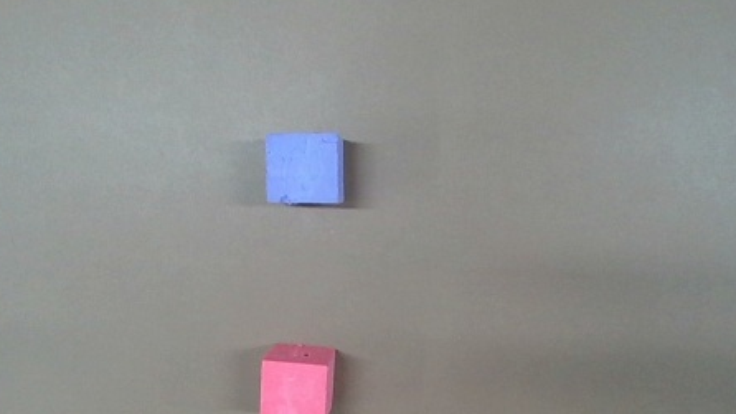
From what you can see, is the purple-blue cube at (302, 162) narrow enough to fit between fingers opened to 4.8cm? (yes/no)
no
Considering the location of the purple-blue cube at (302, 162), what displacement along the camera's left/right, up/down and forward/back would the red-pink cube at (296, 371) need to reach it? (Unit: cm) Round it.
right 1, then up 18, then back 3
